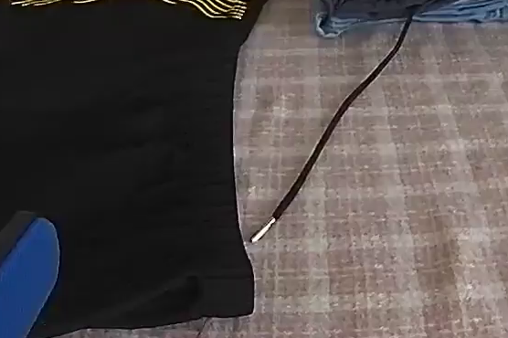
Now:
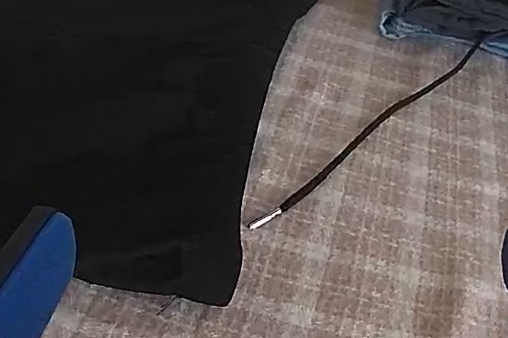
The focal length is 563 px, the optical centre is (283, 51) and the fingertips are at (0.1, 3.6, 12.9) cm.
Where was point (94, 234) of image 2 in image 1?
[110, 282]
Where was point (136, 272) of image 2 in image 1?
[164, 308]
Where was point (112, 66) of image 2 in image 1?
[88, 136]
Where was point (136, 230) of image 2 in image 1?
[148, 270]
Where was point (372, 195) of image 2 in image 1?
[350, 182]
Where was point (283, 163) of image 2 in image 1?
[265, 177]
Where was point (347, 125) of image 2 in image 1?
[312, 127]
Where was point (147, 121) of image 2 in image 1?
[134, 176]
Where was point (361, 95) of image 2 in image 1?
[317, 97]
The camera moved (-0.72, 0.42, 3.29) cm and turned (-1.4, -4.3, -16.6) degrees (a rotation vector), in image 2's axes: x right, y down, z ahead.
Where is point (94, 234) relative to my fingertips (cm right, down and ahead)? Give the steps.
Same point in image 1: (110, 282)
Lens distortion: too large to triangulate
Depth ≈ 24.4 cm
Right of the camera ≈ -8.9 cm
Down from the camera ≈ 8.6 cm
From the fingertips = (right, down, depth) - fingertips = (-8.9, 8.6, 24.4) - (0.1, 3.6, 12.9) = (-9.0, 5.0, 11.5) cm
Between the fingers? no
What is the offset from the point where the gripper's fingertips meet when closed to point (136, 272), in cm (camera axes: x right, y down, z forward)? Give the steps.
Same point in image 1: (164, 308)
Lens distortion: too large to triangulate
Depth ≈ 22.6 cm
Right of the camera ≈ -6.4 cm
Down from the camera ≈ 9.7 cm
From the fingertips = (right, down, depth) - fingertips = (-6.4, 9.7, 22.6) - (0.1, 3.6, 12.9) = (-6.5, 6.1, 9.7) cm
Between the fingers? no
